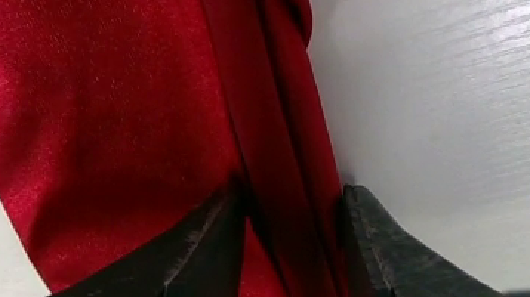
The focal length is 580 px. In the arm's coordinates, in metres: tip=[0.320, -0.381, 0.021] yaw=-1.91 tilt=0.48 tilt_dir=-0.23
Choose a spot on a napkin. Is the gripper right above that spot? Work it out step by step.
Napkin: at (105, 22)
Spot straight below the gripper: (293, 195)
Error right in the image ≈ -0.042 m
Error up in the image ≈ 0.044 m
Image right, in the arm's axes = (cos(yaw), sin(yaw)) = (cos(-1.91), sin(-1.91)) = (-0.333, -0.943)
Image up, in the arm's axes = (-sin(yaw), cos(yaw)) = (0.943, -0.333)
Move = error right × image right + error up × image up = -0.042 × (-0.333, -0.943) + 0.044 × (0.943, -0.333) = (0.055, 0.025) m
Goal = tip + move = (0.320, -0.381) + (0.055, 0.025) = (0.375, -0.356) m
Distance to move = √(0.055² + 0.025²) = 0.060 m
Lined up (within 0.02 m)? 0.060 ≥ 0.02, so no
